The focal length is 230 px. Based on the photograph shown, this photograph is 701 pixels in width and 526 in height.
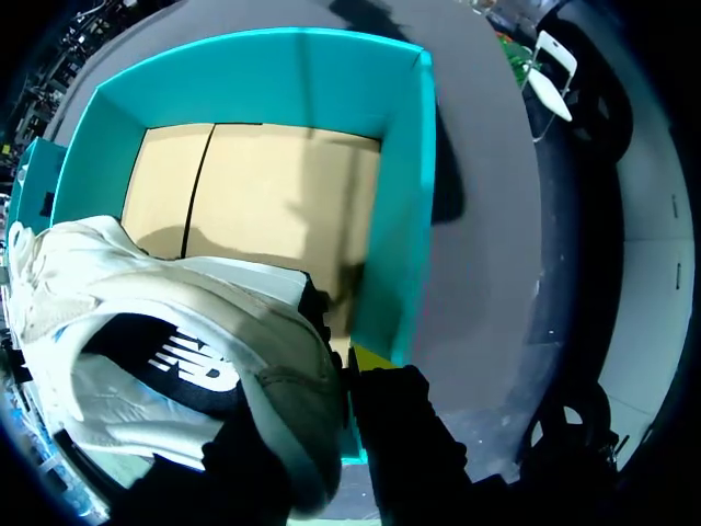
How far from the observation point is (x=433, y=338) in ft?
0.85

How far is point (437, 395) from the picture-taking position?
261 millimetres

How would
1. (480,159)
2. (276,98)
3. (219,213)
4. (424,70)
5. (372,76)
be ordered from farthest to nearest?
(480,159) → (219,213) → (276,98) → (372,76) → (424,70)

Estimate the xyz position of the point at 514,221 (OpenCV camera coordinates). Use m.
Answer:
(0.248, -0.056, 0.262)

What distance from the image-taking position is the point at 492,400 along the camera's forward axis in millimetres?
267

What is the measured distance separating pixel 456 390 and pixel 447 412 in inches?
1.62

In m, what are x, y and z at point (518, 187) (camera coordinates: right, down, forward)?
(0.268, -0.111, 0.263)

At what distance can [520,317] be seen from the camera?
0.27 meters

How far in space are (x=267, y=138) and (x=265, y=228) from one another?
10.7 centimetres

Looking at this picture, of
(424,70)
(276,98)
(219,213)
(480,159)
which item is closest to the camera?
(424,70)

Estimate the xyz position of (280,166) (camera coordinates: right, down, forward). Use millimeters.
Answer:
(-67, -105, 235)

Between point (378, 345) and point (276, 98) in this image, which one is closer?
point (378, 345)

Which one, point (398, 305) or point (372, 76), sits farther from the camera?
point (372, 76)

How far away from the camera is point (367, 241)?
24.2cm

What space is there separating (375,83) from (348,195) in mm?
121

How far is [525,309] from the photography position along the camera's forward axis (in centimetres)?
26.6

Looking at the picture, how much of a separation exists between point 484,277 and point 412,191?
21.0 centimetres

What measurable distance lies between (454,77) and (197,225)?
1.435ft

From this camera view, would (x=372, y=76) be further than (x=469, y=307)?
No

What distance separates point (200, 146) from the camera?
226 millimetres

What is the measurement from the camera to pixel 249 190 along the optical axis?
234mm

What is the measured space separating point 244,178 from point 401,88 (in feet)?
0.61

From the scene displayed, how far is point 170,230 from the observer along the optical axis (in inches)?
8.92
